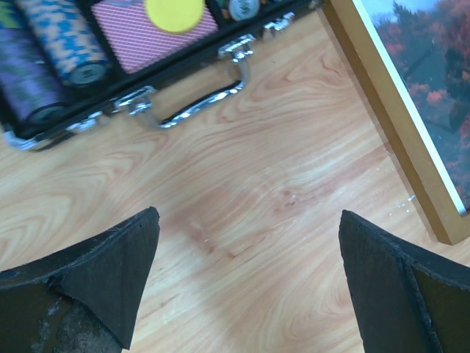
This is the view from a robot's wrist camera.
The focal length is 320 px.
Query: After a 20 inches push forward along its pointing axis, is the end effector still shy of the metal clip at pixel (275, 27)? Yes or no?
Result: No.
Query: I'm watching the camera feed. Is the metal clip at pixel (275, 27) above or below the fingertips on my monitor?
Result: Above.
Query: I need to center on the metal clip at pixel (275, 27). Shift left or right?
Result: Right.
